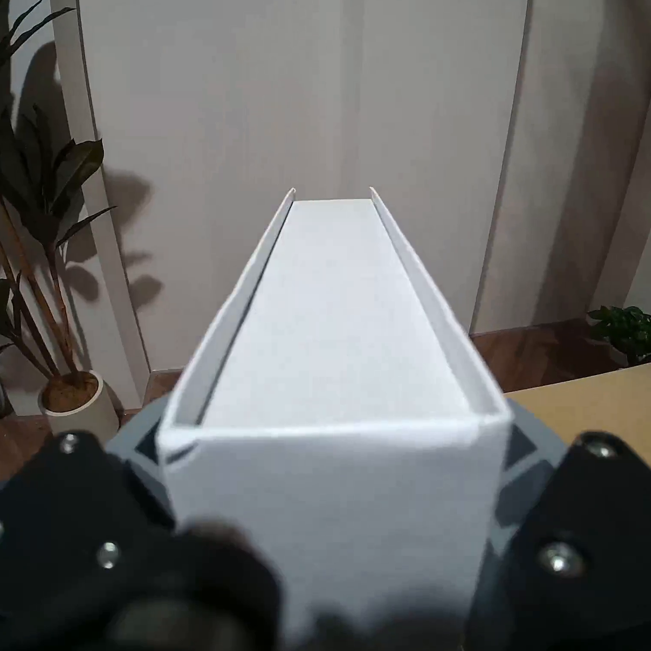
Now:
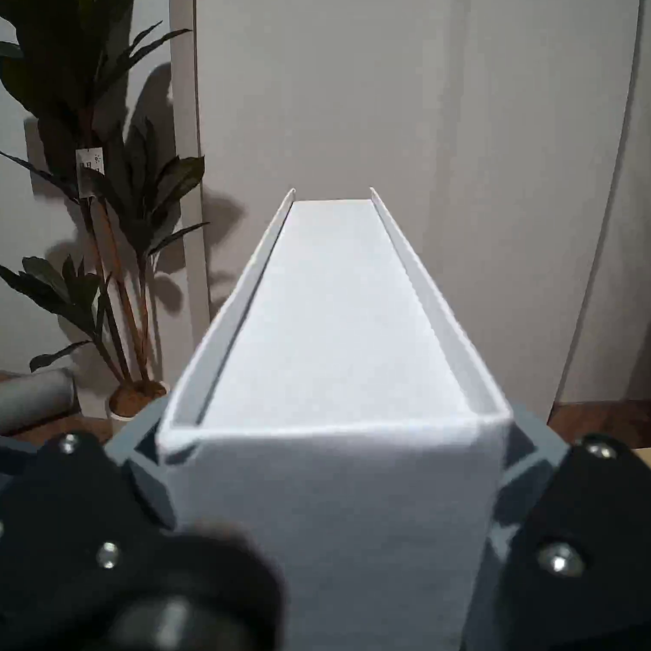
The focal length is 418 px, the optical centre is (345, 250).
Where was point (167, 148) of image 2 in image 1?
[60, 133]
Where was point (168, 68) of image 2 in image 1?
[53, 48]
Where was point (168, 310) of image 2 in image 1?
[85, 299]
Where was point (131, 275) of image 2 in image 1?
[41, 269]
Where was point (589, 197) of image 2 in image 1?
[487, 150]
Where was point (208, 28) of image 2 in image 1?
[92, 0]
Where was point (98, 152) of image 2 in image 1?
out of view
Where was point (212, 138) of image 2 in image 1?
[107, 116]
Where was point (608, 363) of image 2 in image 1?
[515, 296]
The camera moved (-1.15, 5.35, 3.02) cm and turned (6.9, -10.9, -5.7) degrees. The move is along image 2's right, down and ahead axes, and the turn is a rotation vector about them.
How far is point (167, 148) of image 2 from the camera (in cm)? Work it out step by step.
Same point in image 1: (60, 133)
Lens distortion: too large to triangulate
Depth by eye ≈ 117.6 cm
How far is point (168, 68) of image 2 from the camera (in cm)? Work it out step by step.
Same point in image 1: (53, 48)
Lens distortion: too large to triangulate
Depth by eye ≈ 109.6 cm
